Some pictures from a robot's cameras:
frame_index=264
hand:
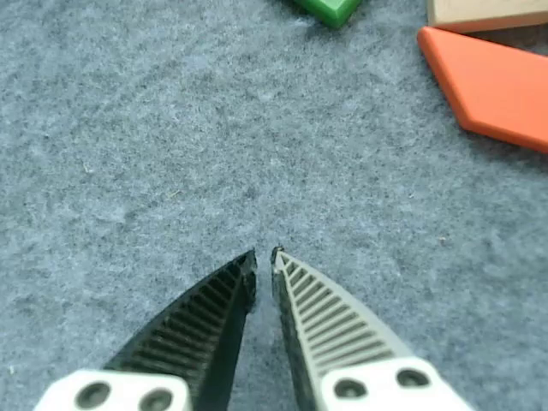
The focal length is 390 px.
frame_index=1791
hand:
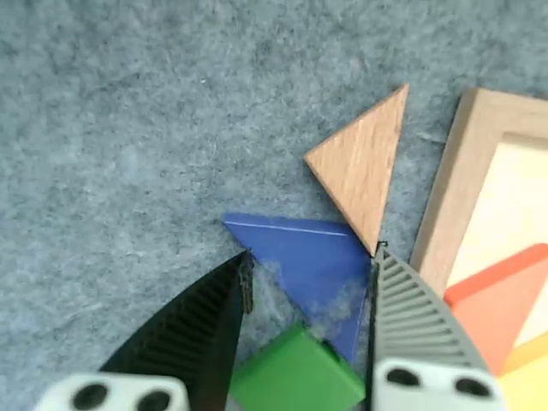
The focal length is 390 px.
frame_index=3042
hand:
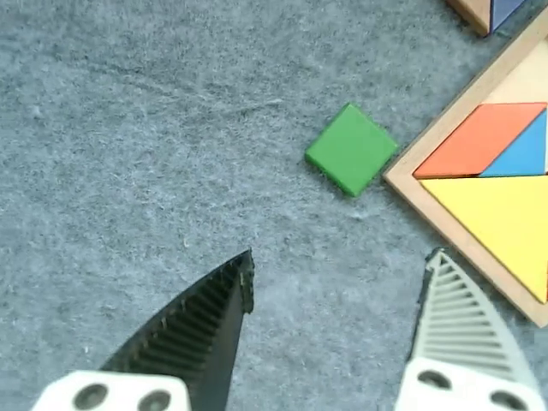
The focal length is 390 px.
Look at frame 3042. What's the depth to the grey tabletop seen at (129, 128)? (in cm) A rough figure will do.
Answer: around 21 centimeters
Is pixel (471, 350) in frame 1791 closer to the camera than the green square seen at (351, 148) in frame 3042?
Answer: yes
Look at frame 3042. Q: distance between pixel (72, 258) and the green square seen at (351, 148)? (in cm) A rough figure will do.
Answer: around 16 centimeters
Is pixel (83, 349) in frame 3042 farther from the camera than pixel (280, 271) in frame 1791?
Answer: yes
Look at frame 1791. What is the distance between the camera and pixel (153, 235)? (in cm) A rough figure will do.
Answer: around 12 centimeters
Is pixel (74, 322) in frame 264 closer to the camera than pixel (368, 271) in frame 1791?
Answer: no
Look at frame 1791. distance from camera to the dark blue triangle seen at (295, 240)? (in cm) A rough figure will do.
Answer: around 12 centimeters
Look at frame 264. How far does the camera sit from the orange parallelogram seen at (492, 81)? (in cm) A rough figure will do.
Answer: around 11 centimeters
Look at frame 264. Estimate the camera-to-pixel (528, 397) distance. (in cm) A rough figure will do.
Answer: around 12 centimeters
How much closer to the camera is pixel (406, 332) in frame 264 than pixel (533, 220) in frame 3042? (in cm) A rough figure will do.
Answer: 8 centimeters
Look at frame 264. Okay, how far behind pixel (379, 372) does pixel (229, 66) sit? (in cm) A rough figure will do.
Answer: around 6 centimeters
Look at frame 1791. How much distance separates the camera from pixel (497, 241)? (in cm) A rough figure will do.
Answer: around 12 centimeters
